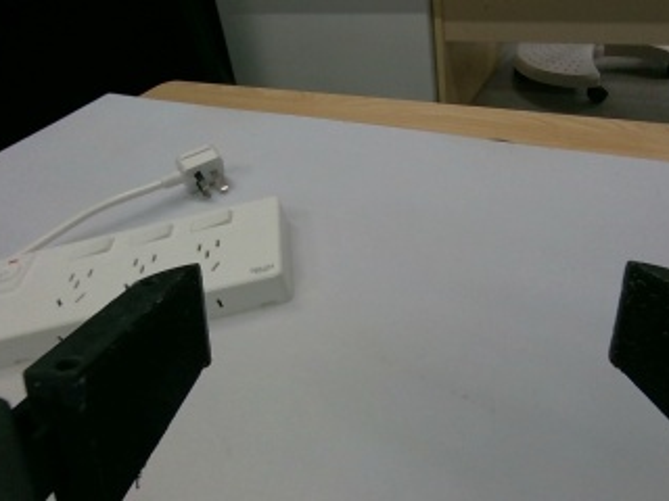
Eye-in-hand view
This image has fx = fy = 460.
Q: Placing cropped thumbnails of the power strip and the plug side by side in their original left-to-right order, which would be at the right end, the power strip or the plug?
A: the plug
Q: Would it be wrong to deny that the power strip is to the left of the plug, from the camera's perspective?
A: yes
